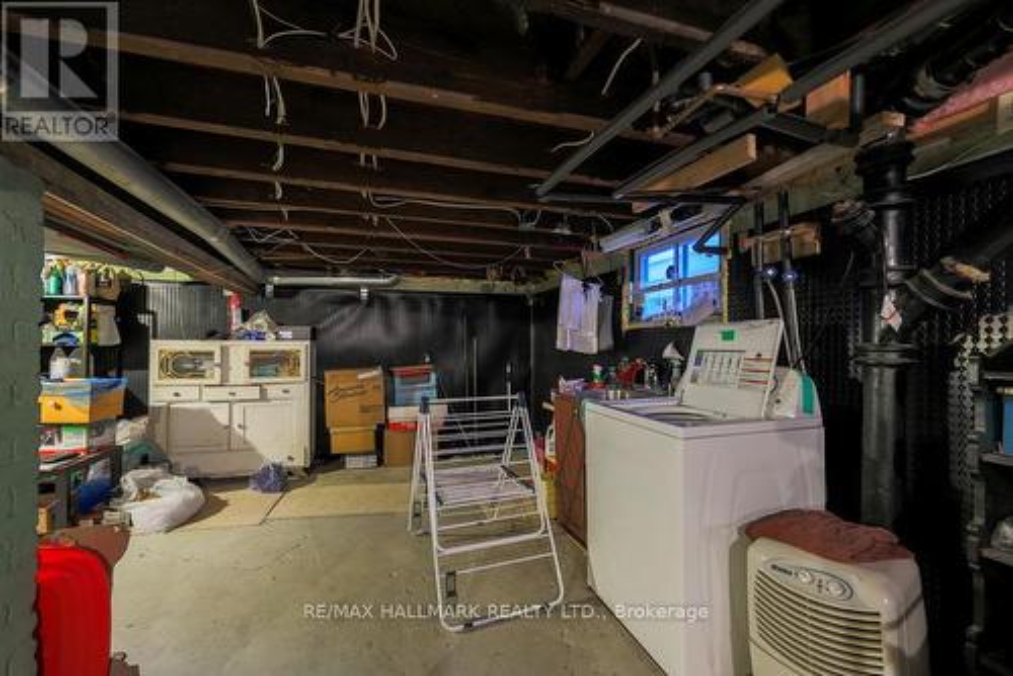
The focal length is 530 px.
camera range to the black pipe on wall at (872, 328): 154 centimetres
